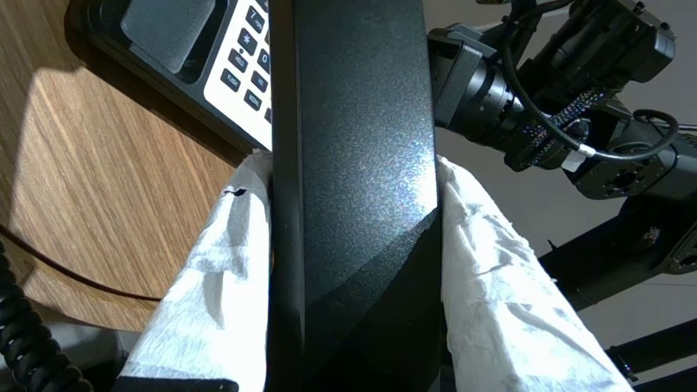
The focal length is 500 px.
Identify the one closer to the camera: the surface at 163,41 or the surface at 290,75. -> the surface at 290,75
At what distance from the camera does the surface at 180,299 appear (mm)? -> around 72 millimetres
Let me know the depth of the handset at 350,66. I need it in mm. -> around 98 millimetres
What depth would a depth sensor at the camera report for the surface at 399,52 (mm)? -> around 102 millimetres
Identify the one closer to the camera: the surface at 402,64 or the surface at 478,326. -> the surface at 478,326
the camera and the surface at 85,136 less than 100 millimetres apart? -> no
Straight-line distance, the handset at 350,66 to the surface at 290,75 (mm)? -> around 12 millimetres
